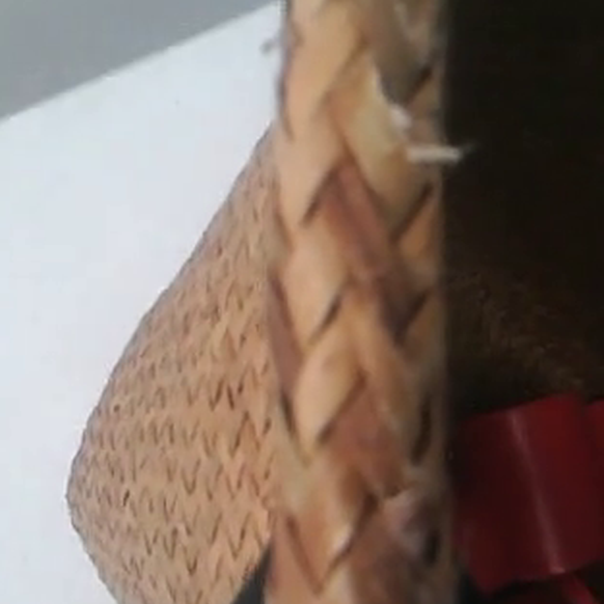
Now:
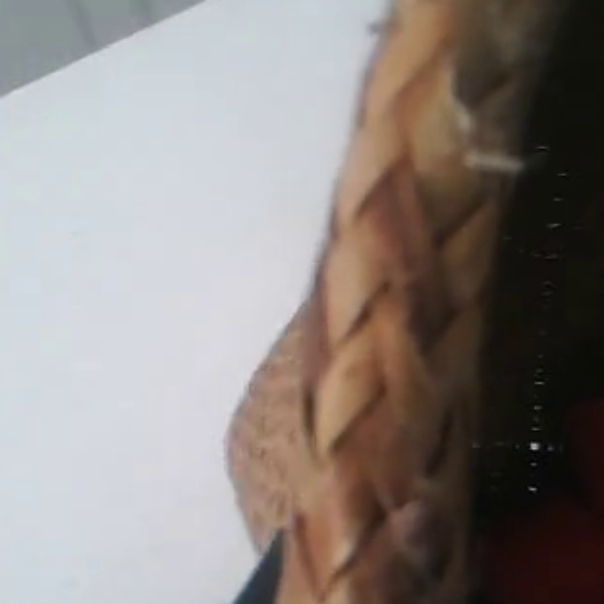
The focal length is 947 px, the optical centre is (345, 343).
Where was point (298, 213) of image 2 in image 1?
[86, 348]
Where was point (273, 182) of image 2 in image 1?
[55, 317]
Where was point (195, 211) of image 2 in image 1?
out of view
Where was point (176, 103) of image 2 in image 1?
out of view
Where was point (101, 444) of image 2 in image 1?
out of view
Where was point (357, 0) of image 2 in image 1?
[134, 133]
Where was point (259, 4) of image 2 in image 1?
[28, 137]
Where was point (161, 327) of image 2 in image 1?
out of view
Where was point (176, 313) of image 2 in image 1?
out of view
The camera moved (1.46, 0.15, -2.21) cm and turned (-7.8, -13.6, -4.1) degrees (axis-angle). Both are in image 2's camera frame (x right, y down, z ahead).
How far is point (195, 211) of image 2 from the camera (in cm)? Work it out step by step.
Same point in image 1: out of view, so can't triangulate
Estimated depth ≈ 55.9 cm
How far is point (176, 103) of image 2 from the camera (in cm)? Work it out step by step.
Same point in image 1: out of view, so can't triangulate
Estimated depth ≈ 61.5 cm
